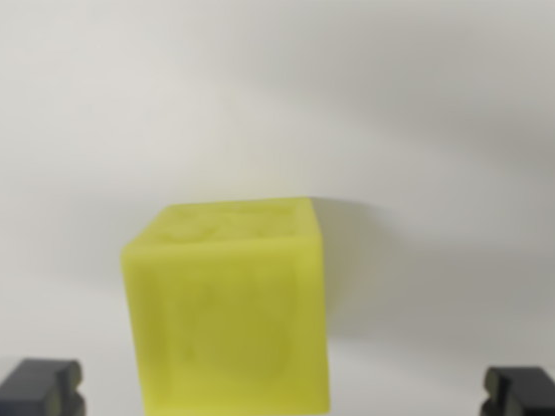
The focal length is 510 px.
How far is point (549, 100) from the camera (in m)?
0.175
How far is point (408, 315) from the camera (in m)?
0.197
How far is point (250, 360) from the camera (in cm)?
14.6
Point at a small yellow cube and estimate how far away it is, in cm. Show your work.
Location: (224, 280)
Endpoints: (131, 314), (324, 305)
Size in pixels = √((324 - 131)² + (314 - 305)²) = 193 px
Physical size ≈ 5.4 cm
Distance = focal length · physical size / size in pixels = 510 · 5.4 / 193 = 14.3 cm
